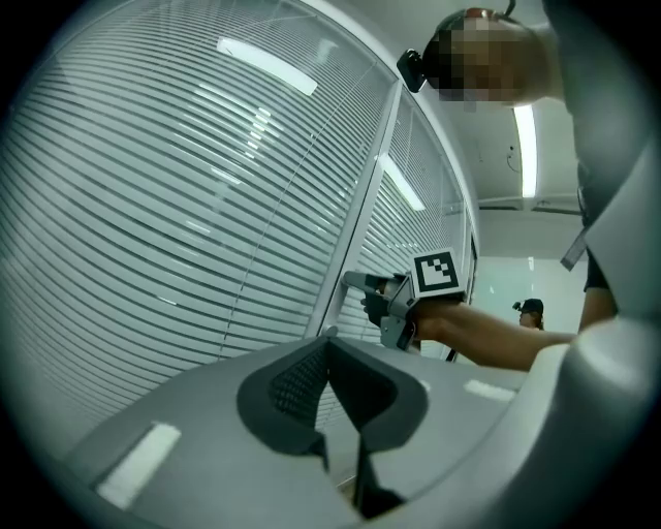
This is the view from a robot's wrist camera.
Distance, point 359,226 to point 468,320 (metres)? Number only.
0.271

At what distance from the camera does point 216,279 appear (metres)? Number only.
0.210

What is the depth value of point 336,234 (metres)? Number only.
0.344

